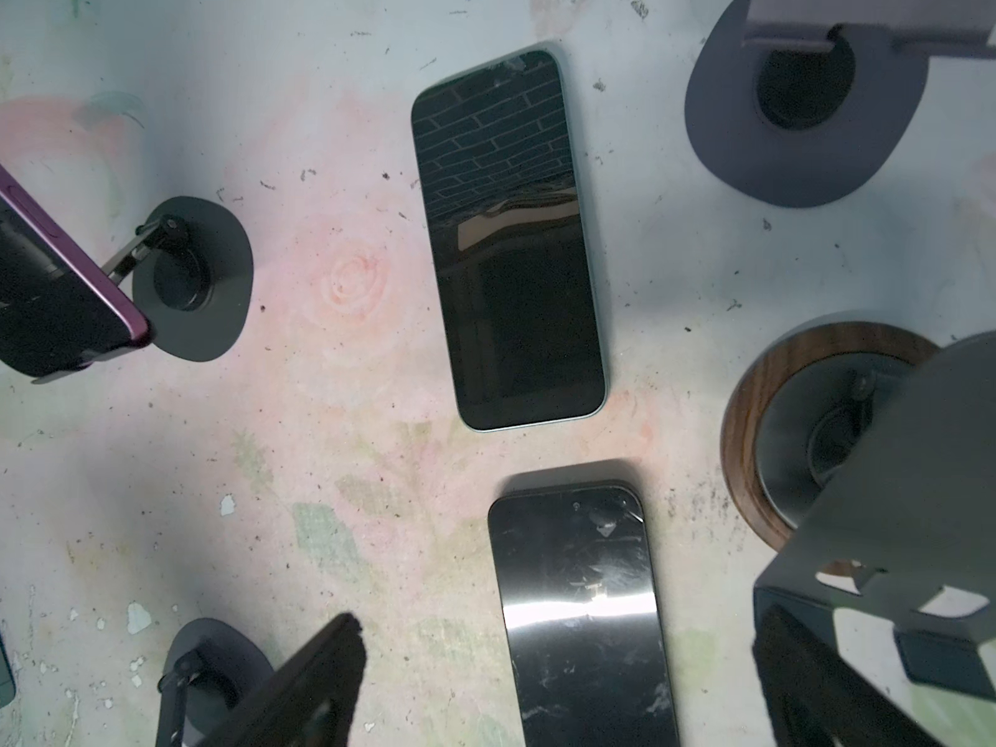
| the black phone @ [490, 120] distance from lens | 184 millimetres. |
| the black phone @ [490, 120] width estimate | 70 millimetres. |
